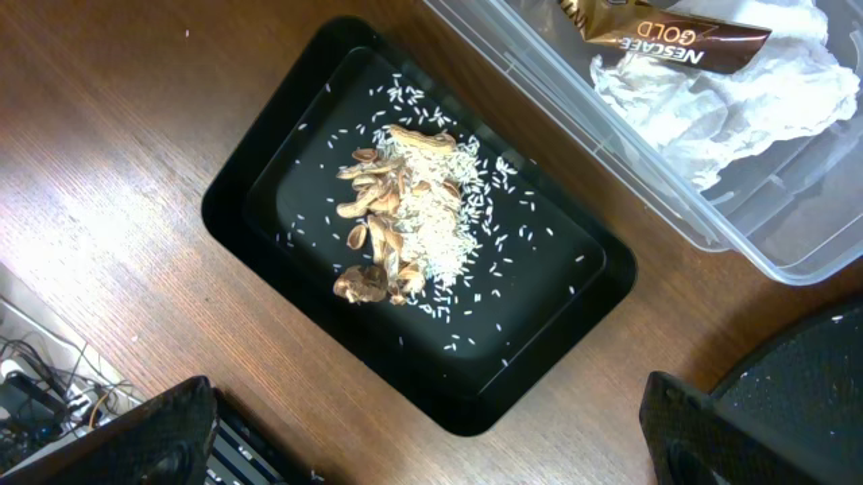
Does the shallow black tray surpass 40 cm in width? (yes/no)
No
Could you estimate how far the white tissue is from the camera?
I'd say 28.7 cm.
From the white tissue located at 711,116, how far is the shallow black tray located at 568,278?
Close to 14.5 cm.
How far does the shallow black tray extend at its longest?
Probably 27.6 cm.
